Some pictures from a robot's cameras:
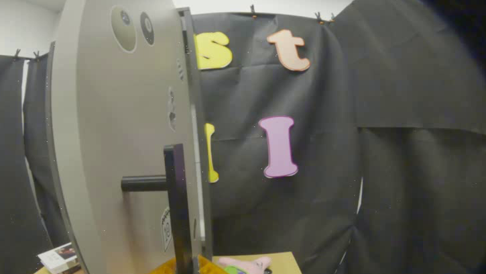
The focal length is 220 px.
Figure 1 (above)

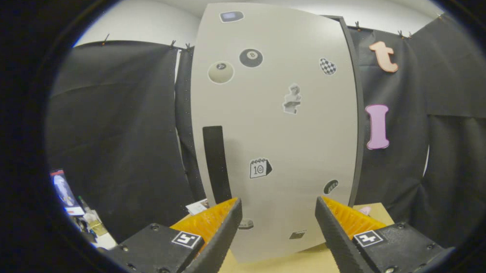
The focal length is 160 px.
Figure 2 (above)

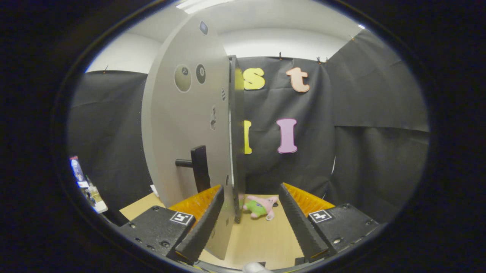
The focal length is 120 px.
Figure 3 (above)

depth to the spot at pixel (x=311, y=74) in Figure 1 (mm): 850
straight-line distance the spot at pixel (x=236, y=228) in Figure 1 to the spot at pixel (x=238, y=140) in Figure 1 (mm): 378
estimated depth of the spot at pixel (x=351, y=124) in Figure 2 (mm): 293
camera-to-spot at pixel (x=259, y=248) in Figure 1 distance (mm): 768
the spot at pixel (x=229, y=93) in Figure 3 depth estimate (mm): 420
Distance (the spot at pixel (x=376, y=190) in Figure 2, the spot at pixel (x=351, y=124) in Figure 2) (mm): 844
